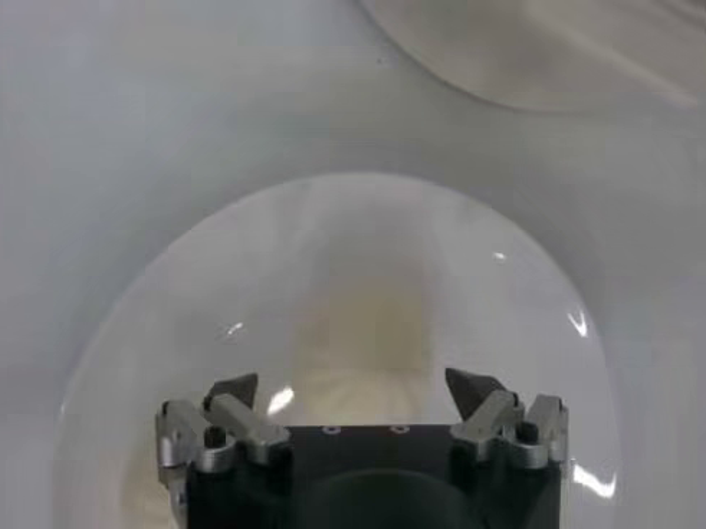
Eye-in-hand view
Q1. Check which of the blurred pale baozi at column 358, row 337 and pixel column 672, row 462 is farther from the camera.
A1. pixel column 672, row 462

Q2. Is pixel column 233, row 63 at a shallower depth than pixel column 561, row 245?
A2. Yes.

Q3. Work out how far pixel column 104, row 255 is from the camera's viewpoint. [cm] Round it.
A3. 24

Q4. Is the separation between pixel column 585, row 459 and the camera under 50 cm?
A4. Yes.

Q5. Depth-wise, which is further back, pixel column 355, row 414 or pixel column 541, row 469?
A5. pixel column 355, row 414

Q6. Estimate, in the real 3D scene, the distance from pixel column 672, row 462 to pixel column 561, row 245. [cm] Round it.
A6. 18

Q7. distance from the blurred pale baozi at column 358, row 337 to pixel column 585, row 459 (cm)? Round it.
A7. 16

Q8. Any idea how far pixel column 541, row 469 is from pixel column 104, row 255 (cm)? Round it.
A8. 22

